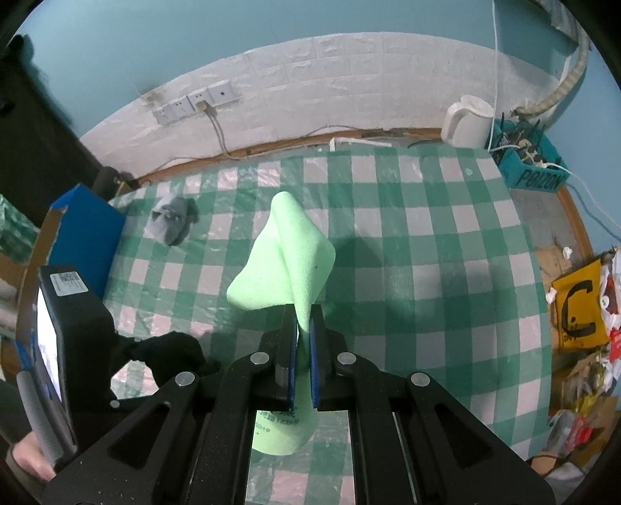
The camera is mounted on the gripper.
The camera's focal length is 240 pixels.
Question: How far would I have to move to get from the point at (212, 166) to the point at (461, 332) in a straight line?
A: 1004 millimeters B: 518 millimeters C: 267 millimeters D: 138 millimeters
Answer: A

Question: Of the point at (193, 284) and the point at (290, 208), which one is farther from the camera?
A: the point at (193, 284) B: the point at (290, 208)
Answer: A

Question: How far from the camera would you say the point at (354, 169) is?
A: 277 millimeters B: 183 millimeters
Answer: A

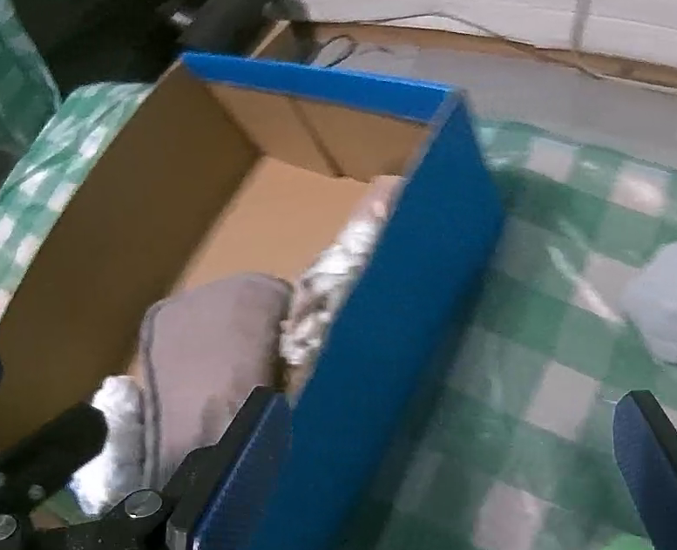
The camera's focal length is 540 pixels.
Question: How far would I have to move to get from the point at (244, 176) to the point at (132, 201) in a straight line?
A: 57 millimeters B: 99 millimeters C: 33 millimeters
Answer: B

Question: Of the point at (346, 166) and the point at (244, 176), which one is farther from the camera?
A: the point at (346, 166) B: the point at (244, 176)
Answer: B

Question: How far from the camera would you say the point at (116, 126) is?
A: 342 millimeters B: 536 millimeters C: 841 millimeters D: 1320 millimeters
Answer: B

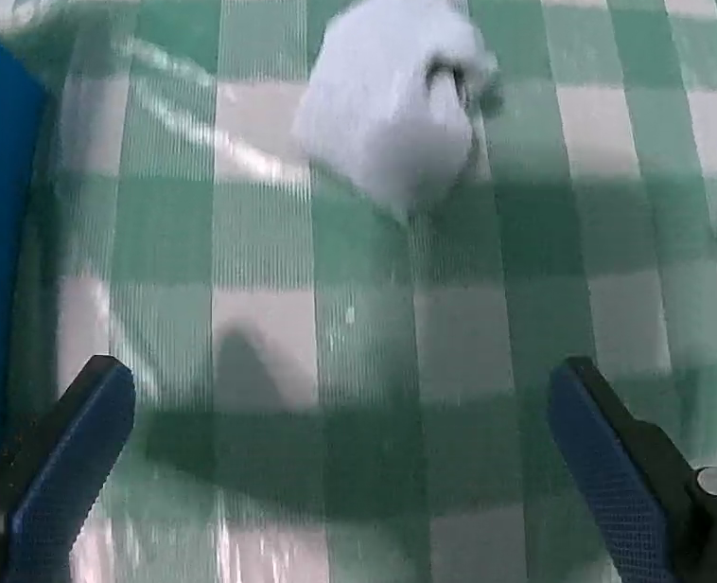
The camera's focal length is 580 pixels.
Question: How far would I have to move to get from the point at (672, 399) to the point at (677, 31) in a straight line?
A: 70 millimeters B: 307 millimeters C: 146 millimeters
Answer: C

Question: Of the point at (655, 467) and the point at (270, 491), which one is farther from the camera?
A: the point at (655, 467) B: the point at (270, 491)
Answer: B

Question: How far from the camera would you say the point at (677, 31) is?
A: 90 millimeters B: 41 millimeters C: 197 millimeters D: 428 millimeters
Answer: C

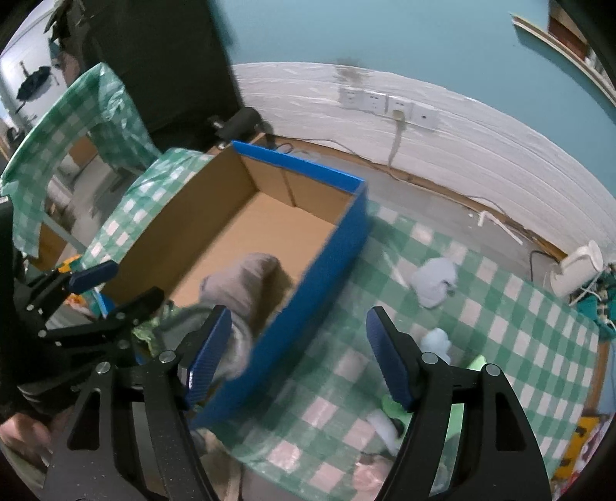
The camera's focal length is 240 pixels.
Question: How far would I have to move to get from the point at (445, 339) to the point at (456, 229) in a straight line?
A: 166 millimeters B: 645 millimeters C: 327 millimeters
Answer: B

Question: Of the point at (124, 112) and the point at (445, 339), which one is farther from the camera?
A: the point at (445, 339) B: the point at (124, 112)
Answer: B

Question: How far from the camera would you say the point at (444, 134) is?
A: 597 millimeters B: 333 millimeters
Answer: A

